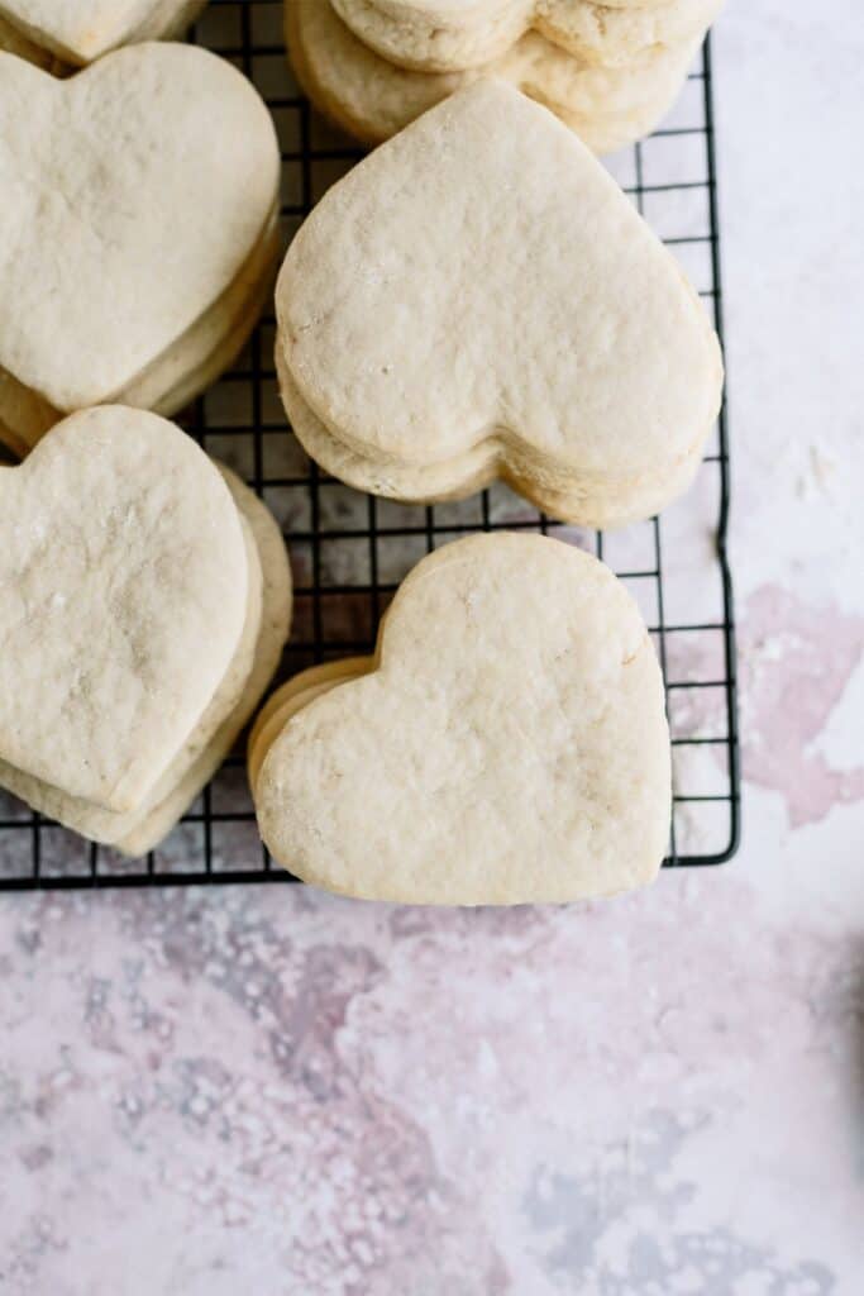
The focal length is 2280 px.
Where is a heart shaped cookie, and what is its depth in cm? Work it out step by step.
Position in the image: (493, 323)
Edges: (315, 210), (700, 454)
Span in pixels = sqrt((700 - 315)**2 + (454 - 210)**2) = 456 px
Physical span ~ 7.6 cm
Depth = focal length * physical span / span in pixels = 2280 * 7.6 / 456 = 38.0 cm
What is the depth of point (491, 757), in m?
0.383
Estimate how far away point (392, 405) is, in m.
0.379
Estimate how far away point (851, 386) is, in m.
0.436
